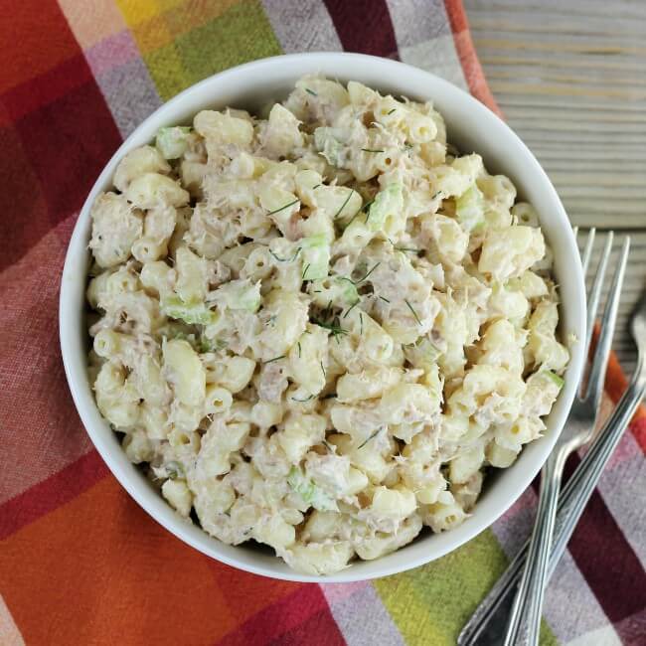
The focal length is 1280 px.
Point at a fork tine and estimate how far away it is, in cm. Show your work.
Location: (607, 327)
Edges: (595, 408), (627, 236)
Size in pixels = √((627 − 595)² + (408 − 236)²) = 175 px
Physical size ≈ 6.0 cm
Depth = focal length × physical size ÷ size in pixels = 1280 × 6.0 ÷ 175 = 43.9 cm
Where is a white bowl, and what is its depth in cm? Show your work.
Location: (465, 136)
Edges: (191, 542), (449, 84)
Size in pixels = √((449 − 191)² + (542 − 84)²) = 526 px
Physical size ≈ 15.9 cm
Depth = focal length × physical size ÷ size in pixels = 1280 × 15.9 ÷ 526 = 38.7 cm
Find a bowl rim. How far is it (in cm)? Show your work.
Location: (90, 405)
Edges: (126, 489), (512, 131)
Size in pixels = √((512 − 126)² + (489 − 131)²) = 526 px
Physical size ≈ 15.7 cm
Depth = focal length × physical size ÷ size in pixels = 1280 × 15.7 ÷ 526 = 38.2 cm
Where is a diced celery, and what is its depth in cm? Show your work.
Location: (188, 311)
Edges: (161, 304), (216, 319)
Size in pixels = √((216 − 161)² + (319 − 304)²) = 57 px
Physical size ≈ 1.6 cm
Depth = focal length × physical size ÷ size in pixels = 1280 × 1.6 ÷ 57 = 35.9 cm
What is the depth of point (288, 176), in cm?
35.9
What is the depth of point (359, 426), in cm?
35.6
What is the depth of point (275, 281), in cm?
35.8
